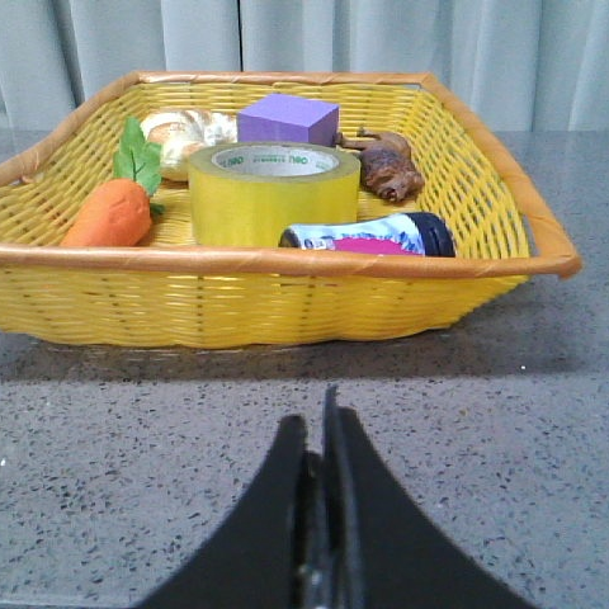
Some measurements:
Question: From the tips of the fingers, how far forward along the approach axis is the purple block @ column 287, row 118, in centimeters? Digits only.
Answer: 37.5

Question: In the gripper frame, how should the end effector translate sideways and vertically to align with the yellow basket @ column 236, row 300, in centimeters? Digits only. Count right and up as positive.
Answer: -3.4, -2.5

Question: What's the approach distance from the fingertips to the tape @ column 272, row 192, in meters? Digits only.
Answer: 0.256

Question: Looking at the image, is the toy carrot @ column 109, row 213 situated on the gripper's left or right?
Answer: left

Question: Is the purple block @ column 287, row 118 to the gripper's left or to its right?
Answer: left

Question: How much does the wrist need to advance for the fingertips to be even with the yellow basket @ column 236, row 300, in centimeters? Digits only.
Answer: 14.5

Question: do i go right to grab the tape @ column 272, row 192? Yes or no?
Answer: No.

